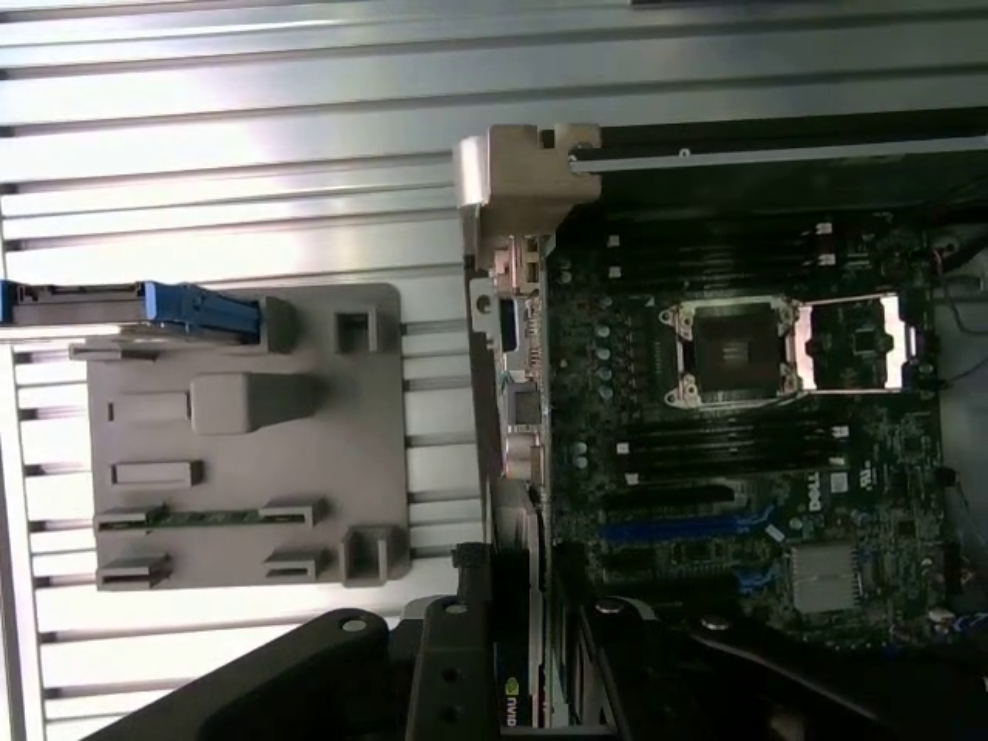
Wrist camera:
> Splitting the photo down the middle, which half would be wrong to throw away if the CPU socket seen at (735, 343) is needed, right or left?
right
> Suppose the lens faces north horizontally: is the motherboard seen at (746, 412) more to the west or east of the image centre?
east
